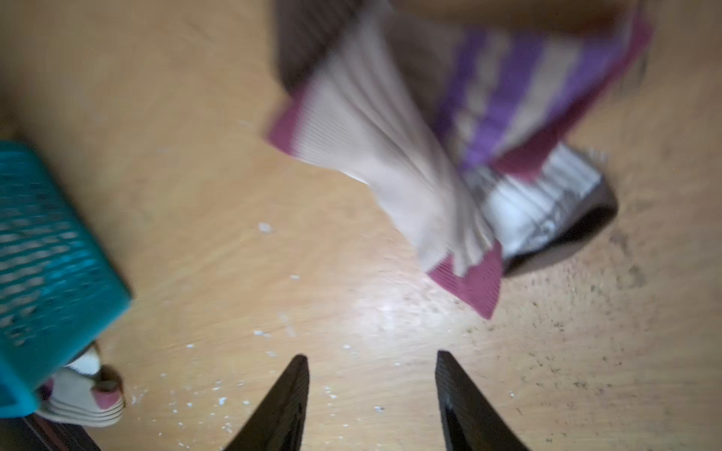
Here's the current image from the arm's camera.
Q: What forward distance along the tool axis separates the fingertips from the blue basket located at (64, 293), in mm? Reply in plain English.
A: Moving straight along its axis, the tool tip reaches the level of the blue basket located at (64, 293) after 127 mm.
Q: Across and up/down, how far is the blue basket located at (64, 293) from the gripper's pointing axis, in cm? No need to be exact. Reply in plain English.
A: Aligning the claw with the blue basket located at (64, 293) in gripper coordinates takes 29 cm to the left and 8 cm down.
